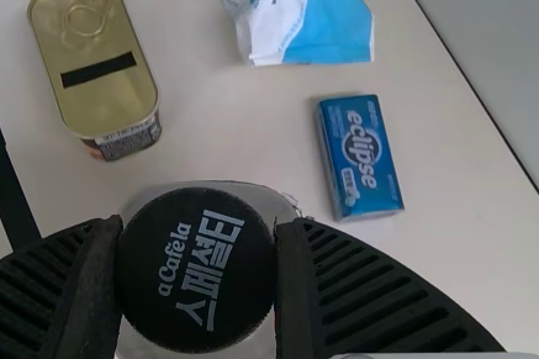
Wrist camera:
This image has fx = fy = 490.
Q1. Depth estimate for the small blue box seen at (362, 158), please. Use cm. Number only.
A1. 29.9

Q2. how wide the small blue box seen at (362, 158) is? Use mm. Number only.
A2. 42

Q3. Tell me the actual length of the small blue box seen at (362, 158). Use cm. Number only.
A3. 7.8

